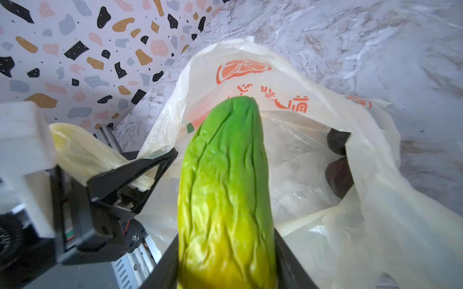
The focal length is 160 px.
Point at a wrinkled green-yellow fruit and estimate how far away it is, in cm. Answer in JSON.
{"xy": [225, 222], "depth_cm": 6.6}
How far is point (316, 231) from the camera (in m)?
0.246
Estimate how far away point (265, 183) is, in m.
0.076
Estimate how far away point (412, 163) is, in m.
0.237
